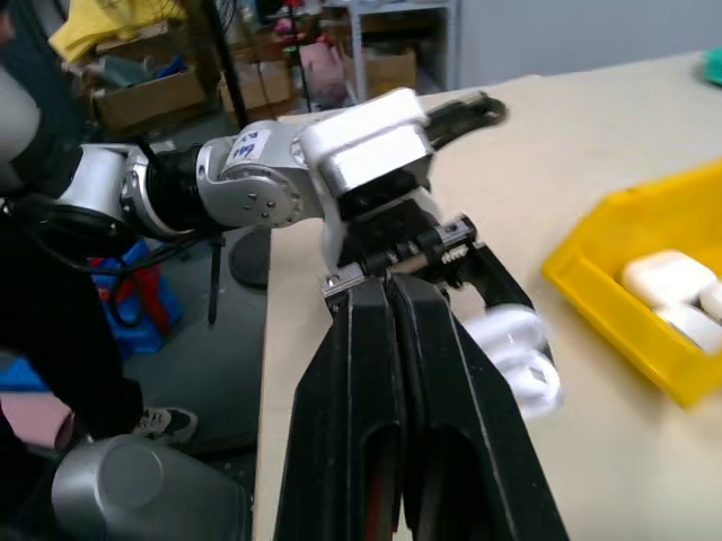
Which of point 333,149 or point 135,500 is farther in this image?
point 135,500

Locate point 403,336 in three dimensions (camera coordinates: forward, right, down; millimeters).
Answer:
(72, 7, 10)

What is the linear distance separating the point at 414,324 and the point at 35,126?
297mm

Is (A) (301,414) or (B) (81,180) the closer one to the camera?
(A) (301,414)

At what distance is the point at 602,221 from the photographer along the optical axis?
0.912 ft

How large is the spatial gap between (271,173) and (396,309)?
0.662 ft

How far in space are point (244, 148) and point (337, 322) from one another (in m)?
0.228

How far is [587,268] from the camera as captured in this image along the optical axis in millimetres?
287

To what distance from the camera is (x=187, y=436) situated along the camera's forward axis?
1.012 meters

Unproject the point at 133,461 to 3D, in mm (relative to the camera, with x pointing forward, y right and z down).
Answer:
(365, -185, 157)

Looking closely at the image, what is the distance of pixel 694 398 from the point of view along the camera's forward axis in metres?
0.234

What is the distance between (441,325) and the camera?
7.3cm

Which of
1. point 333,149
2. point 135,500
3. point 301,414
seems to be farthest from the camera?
point 135,500

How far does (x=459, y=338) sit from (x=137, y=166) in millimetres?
294

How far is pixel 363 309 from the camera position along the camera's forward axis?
0.076 metres

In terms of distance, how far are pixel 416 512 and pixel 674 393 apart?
0.240 metres

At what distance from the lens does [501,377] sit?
0.067 metres

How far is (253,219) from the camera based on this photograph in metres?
0.291

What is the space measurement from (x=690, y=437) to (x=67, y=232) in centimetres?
40.2

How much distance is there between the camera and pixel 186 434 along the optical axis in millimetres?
1010

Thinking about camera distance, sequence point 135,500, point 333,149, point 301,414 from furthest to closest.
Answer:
point 135,500 > point 333,149 > point 301,414

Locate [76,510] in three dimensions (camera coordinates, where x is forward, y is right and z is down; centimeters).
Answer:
(32.3, -20.7, 17.5)

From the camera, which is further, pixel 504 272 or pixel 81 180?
pixel 81 180
